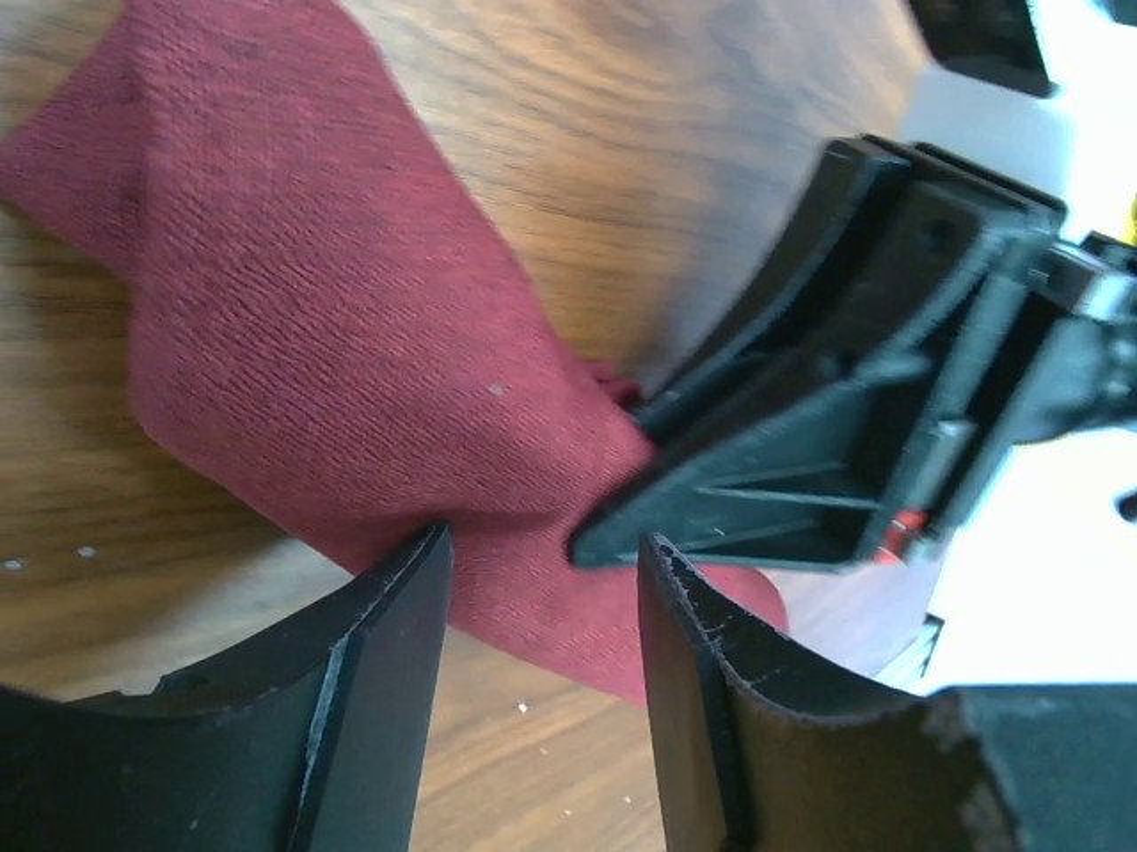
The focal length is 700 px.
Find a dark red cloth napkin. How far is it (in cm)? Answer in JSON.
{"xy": [349, 355], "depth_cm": 10.9}
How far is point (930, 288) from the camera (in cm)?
14.2
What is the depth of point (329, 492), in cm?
12.3
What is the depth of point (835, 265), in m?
0.173
